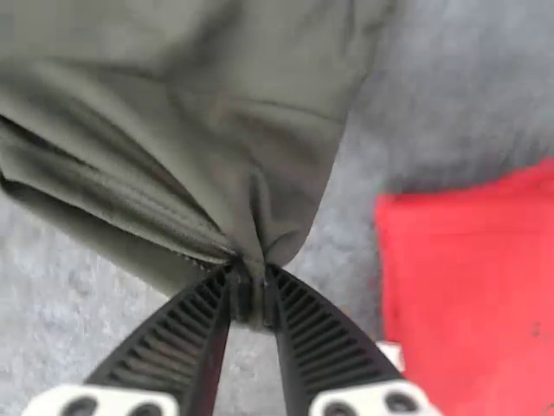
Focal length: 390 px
### Could you estimate how far point 212,353 is from the camera?
A) 5.9 in B) 3.8 in C) 1.6 in D) 2.4 in
B

### Check whether the distance from the camera to point 149,287 exceeds 6 in.
A) No B) Yes
B

### closer to camera: point 235,359 or point 460,325?
A) point 235,359 B) point 460,325
B

### How far is point 12,55 to point 460,325?
A) 17.6 in B) 5.2 in C) 2.8 in D) 9.5 in
D

### From the camera's point of view, is point 12,55 or point 170,402 farther away?
A) point 12,55 B) point 170,402
A

